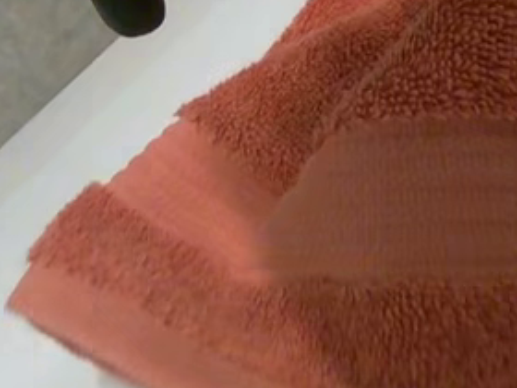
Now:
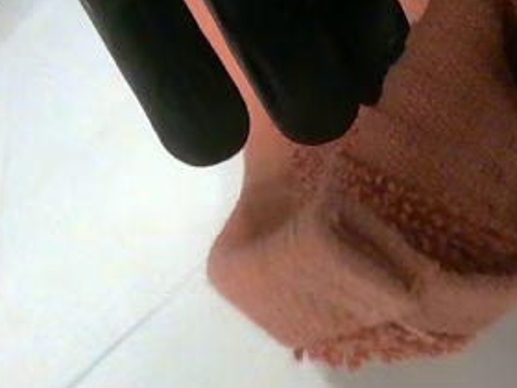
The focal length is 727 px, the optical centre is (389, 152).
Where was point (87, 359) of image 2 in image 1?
out of view
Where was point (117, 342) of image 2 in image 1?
out of view
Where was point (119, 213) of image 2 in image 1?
out of view
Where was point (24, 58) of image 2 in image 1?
out of view
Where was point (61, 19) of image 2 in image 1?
out of view
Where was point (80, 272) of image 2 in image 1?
out of view
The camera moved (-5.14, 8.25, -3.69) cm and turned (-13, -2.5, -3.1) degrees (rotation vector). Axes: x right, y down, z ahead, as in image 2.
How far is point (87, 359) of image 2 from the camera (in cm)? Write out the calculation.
Same point in image 1: out of view, so can't triangulate
Depth by eye ≈ 22.8 cm
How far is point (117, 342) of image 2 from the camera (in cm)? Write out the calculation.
Same point in image 1: out of view, so can't triangulate
Depth by eye ≈ 22.3 cm
